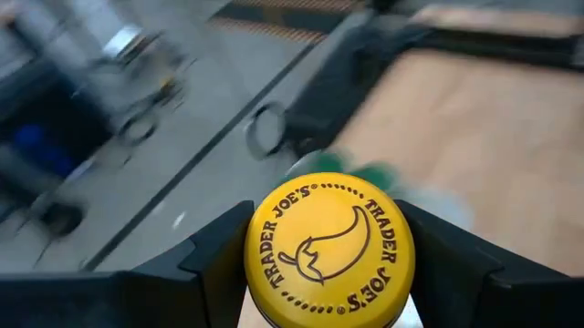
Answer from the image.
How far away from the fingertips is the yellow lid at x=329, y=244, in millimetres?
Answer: 32 millimetres
